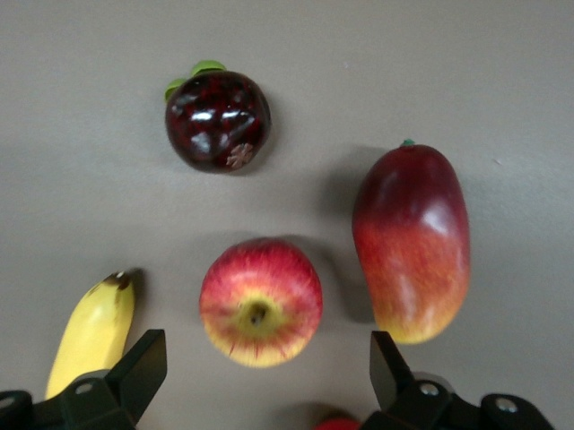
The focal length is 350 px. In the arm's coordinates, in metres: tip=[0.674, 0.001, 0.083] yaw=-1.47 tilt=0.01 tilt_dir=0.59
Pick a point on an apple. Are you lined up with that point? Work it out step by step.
Apple: at (262, 296)
Going straight down, the gripper lands at: (270, 330)
Error right in the image: about -0.004 m
Error up in the image: about 0.020 m
Image right, in the arm's axes = (cos(yaw), sin(yaw)) = (cos(-1.47), sin(-1.47)) = (0.101, -0.995)
Image up, in the arm's axes = (-sin(yaw), cos(yaw)) = (0.995, 0.101)
Move = error right * image right + error up * image up = -0.004 * (0.101, -0.995) + 0.020 * (0.995, 0.101) = (0.019, 0.006) m
Goal = tip + move = (0.674, 0.001) + (0.019, 0.006) = (0.693, 0.007) m
Length of the move = sqrt(0.019^2 + 0.006^2) = 0.01992 m
Lined up (within 0.02 m)? 0.01992 < 0.02, so yes
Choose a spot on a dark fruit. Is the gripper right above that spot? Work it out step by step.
Dark fruit: at (218, 116)
Going straight down, the gripper lands at: (270, 330)
Error right in the image: about -0.025 m
Error up in the image: about 0.116 m
Image right, in the arm's axes = (cos(yaw), sin(yaw)) = (cos(-1.47), sin(-1.47)) = (0.101, -0.995)
Image up, in the arm's axes = (-sin(yaw), cos(yaw)) = (0.995, 0.101)
Move = error right * image right + error up * image up = -0.025 * (0.101, -0.995) + 0.116 * (0.995, 0.101) = (0.113, 0.037) m
Goal = tip + move = (0.674, 0.001) + (0.113, 0.037) = (0.787, 0.038) m
Length of the move = sqrt(0.113^2 + 0.037^2) = 0.119 m
Lined up (within 0.02 m)? 0.119 >= 0.02, so no
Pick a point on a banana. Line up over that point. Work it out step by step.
Banana: at (92, 342)
Going straight down, the gripper lands at: (270, 330)
Error right in the image: about -0.118 m
Error up in the image: about -0.019 m
Image right, in the arm's axes = (cos(yaw), sin(yaw)) = (cos(-1.47), sin(-1.47)) = (0.101, -0.995)
Image up, in the arm's axes = (-sin(yaw), cos(yaw)) = (0.995, 0.101)
Move = error right * image right + error up * image up = -0.118 * (0.101, -0.995) + (-0.019) * (0.995, 0.101) = (-0.031, 0.115) m
Goal = tip + move = (0.674, 0.001) + (-0.031, 0.115) = (0.643, 0.116) m
Length of the move = sqrt((-0.031)^2 + 0.115^2) = 0.119 m
Lined up before the move (within 0.02 m)? 0.119 >= 0.02, so no
